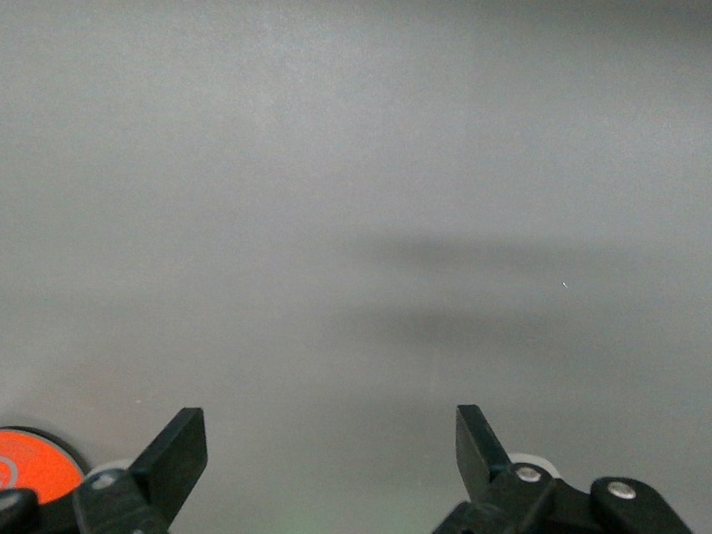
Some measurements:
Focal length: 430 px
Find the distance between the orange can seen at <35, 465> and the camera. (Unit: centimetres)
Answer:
55
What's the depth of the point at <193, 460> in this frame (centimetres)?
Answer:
14
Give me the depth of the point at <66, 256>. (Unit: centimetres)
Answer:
51
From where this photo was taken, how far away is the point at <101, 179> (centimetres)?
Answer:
48
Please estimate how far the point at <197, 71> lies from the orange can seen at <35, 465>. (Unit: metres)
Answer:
0.53
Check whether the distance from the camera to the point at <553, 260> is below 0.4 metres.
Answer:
no
